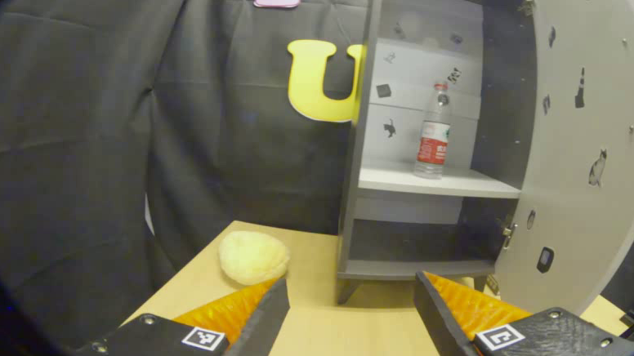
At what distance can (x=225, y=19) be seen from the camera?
0.764 meters

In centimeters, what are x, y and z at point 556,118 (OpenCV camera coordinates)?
(43.0, -11.0, 31.2)

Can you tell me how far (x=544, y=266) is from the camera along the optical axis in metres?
0.307

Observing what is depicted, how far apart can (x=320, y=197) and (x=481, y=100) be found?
25.14 inches

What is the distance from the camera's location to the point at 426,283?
0.420 ft

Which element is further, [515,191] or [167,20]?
[167,20]

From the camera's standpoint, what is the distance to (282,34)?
2.596ft

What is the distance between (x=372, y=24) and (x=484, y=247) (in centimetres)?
63.7

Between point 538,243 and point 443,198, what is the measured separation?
394 millimetres

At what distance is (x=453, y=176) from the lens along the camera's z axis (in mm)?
564

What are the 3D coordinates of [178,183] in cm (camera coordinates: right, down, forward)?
(-52.2, 3.4, 88.8)

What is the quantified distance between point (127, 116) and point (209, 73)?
343 millimetres

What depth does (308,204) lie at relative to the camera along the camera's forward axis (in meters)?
0.914

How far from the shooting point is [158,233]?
95.3 cm

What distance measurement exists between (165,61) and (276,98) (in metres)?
0.485

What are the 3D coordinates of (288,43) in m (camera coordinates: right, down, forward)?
(-0.112, -0.526, 0.798)

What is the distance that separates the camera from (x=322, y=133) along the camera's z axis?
839mm

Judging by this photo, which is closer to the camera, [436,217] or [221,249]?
[221,249]

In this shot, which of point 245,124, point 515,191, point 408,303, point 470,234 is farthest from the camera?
point 245,124

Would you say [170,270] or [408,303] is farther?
[170,270]

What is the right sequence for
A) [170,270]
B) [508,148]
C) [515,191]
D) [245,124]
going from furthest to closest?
[170,270]
[245,124]
[508,148]
[515,191]

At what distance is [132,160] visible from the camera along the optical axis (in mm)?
735

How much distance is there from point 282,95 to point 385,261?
65.8 cm
